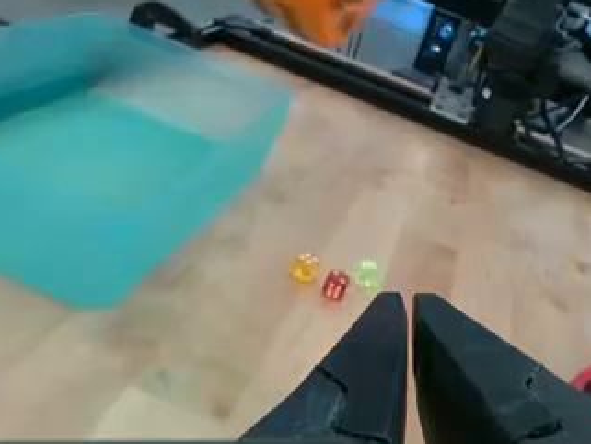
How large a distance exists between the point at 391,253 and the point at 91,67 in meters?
0.285

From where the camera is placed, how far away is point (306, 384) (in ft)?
0.235

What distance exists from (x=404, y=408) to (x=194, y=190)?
0.897 feet

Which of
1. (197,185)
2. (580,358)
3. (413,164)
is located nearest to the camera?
(197,185)

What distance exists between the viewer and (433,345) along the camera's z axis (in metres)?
0.088

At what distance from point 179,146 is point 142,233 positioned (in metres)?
0.197

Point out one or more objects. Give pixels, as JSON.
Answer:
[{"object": "tray", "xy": [37, 168]}]

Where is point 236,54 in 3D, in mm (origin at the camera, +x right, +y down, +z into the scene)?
(-70, -205, 733)

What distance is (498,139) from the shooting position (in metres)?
0.693

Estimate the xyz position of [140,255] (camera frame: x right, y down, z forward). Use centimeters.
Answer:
(-7.6, 1.6, 30.8)

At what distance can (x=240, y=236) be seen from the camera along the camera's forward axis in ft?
1.316

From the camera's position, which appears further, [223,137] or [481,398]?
[223,137]

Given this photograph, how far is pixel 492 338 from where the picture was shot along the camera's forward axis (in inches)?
3.29

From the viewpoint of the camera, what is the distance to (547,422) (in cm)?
5.9

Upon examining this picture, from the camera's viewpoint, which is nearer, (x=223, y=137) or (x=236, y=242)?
(x=236, y=242)

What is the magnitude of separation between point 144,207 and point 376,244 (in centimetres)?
20.8

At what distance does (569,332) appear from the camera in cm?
41.1

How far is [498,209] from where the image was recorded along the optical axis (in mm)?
560
